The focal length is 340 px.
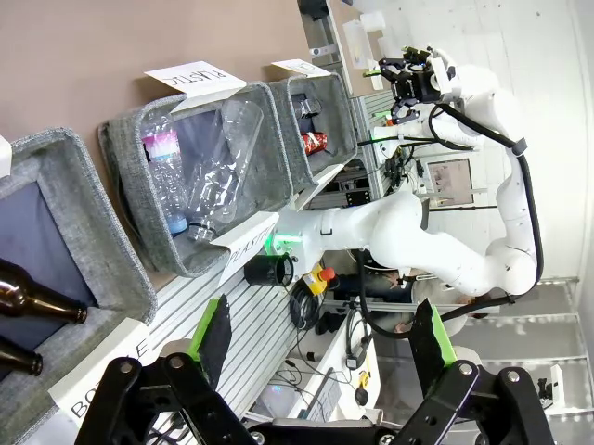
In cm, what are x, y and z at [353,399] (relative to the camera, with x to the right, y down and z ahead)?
(21.4, 65.4, 115.8)

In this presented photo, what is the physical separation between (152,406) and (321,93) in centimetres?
85.9

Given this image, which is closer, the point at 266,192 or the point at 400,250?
the point at 266,192

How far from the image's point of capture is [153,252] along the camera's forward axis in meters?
0.410

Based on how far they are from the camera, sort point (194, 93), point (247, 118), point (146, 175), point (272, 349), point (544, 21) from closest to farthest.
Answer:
1. point (146, 175)
2. point (194, 93)
3. point (247, 118)
4. point (272, 349)
5. point (544, 21)

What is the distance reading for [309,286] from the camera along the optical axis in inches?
40.83

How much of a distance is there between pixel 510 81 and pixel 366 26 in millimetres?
1664

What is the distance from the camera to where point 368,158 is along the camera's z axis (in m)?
1.875

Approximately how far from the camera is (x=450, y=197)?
8.515 ft

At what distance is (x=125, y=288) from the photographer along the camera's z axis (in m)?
0.345

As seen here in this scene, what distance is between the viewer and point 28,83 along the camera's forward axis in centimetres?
28.3

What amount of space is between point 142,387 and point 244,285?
2.507ft

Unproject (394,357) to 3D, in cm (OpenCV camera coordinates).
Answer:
(92.5, 122.6, 292.7)

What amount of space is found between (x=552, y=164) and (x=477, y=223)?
3.390 feet

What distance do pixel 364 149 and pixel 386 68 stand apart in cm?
120.8

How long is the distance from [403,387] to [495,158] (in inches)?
90.03

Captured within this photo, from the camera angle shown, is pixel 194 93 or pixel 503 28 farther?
pixel 503 28

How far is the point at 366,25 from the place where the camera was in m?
1.957

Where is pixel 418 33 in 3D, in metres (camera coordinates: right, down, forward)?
(1.173, -1.875, 2.739)

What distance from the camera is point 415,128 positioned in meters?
1.877

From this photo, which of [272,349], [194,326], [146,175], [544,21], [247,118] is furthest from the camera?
[544,21]

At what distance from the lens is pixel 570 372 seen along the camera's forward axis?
2.015 m
